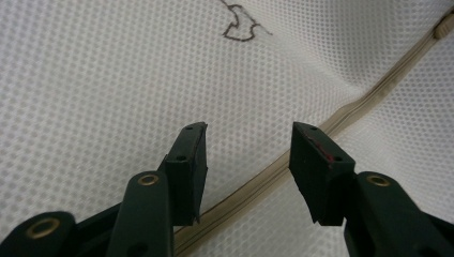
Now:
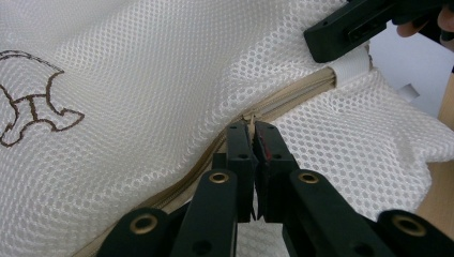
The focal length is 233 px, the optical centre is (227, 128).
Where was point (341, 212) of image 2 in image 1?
on the gripper
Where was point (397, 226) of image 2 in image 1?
on the gripper
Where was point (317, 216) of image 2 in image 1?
on the gripper
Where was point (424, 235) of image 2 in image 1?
on the gripper
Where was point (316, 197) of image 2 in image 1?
on the gripper
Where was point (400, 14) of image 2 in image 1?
out of view
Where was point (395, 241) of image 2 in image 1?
on the gripper
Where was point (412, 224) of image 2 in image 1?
on the gripper
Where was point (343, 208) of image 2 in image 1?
on the gripper
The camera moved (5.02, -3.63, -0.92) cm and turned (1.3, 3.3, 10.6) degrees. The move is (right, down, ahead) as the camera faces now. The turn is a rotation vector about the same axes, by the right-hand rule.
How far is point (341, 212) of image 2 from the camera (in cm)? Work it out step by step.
In image 1: it moves with the camera, so can't triangulate
Estimated depth: about 5.4 cm
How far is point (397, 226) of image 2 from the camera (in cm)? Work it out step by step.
In image 1: it moves with the camera, so can't triangulate
Estimated depth: about 5.4 cm
